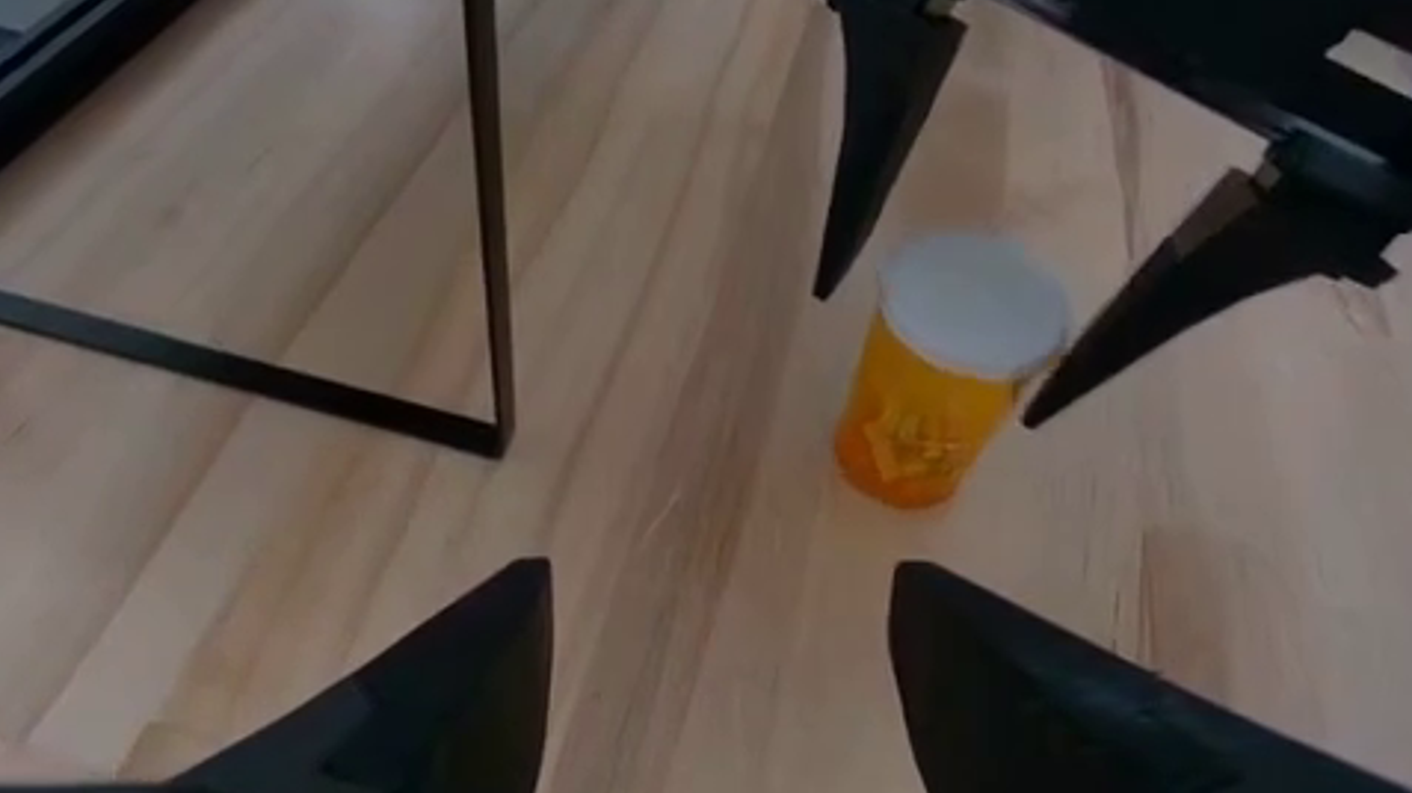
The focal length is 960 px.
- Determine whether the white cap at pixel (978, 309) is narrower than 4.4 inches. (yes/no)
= yes
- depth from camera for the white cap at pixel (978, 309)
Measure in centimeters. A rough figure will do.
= 23
